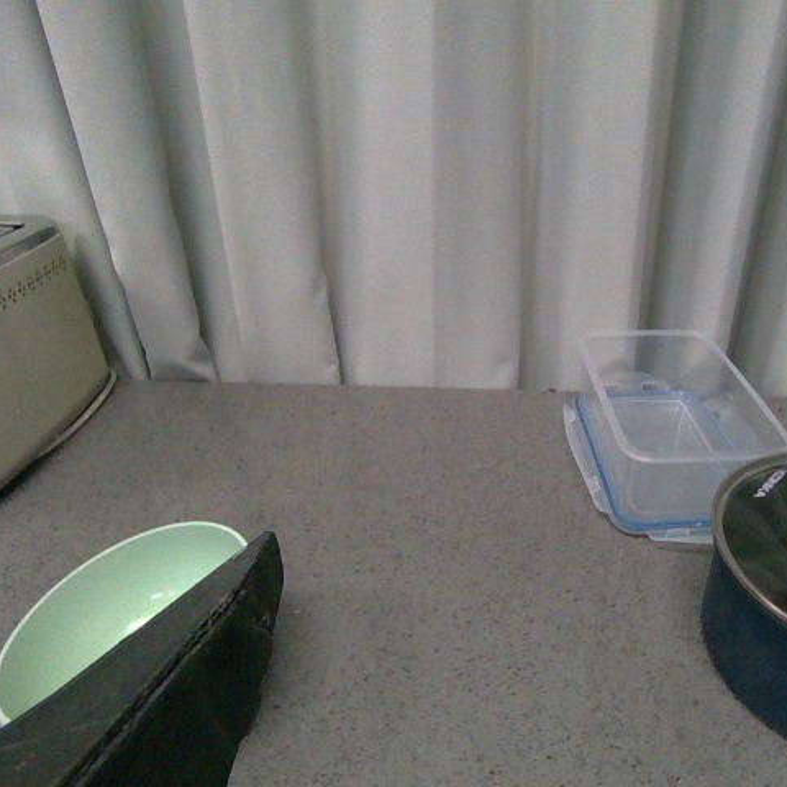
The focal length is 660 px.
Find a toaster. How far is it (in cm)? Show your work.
Position in the image: (36, 376)
Edges: (36, 217), (36, 458)
Size in the image = 458 − 217 = 241 px
Physical size ≈ 22.1 cm
Depth = focal length × physical size / size in the image = 660 × 22.1 / 241 = 60.5 cm
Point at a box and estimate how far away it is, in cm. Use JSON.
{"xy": [664, 418], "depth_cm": 66.2}
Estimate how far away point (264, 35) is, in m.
0.527
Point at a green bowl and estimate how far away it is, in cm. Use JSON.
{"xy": [125, 586], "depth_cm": 40.5}
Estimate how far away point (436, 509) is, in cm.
53.7
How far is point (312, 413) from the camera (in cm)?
67.5
